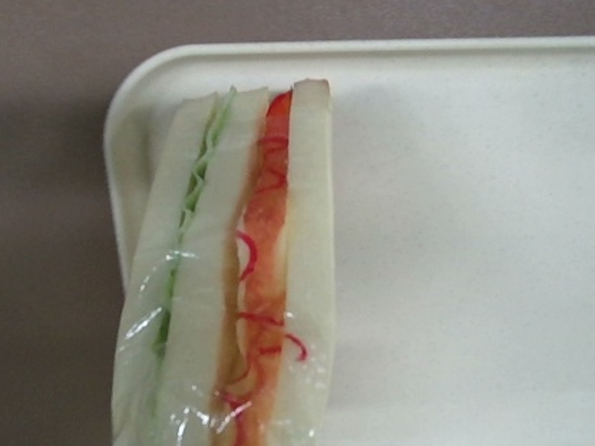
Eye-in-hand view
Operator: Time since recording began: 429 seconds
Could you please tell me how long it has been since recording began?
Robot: It has been 429 seconds since recording began.
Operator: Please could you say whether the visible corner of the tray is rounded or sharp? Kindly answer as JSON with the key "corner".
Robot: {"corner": "rounded"}
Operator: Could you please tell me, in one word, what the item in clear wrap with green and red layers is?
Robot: Sandwich
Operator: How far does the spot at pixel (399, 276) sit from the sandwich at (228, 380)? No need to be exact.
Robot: 121 mm
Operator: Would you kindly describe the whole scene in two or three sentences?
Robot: A sandwich in clear plastic wrap lies on a pale off-white tray with a raised rim. Its cut face shows pale bread with a green leafy layer and a red-orange layer with thin red strands. The surface beyond the tray is a plain greyish brown.
